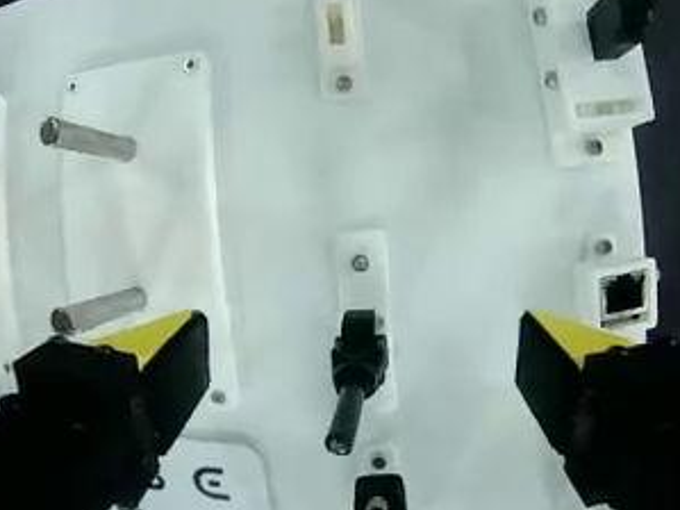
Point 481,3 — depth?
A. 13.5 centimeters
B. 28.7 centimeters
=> A
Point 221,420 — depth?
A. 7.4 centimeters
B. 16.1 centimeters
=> B
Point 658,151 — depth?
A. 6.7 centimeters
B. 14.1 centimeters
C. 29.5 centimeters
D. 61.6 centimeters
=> B
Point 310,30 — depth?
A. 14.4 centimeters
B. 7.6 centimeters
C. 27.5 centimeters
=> A
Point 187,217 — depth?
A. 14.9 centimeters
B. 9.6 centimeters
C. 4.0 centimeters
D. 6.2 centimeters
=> A
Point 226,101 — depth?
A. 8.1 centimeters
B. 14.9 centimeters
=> B
